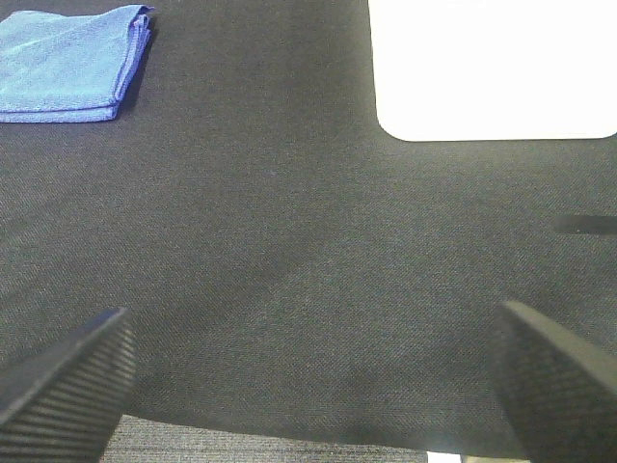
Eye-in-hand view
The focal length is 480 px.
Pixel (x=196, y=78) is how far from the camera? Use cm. 49.8 cm
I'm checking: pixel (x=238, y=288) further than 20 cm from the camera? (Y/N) Y
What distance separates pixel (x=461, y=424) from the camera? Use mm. 311 mm
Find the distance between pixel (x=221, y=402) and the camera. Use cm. 32.1 cm
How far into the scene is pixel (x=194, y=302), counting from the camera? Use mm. 361 mm
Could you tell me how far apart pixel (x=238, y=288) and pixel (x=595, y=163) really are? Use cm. 32.4 cm
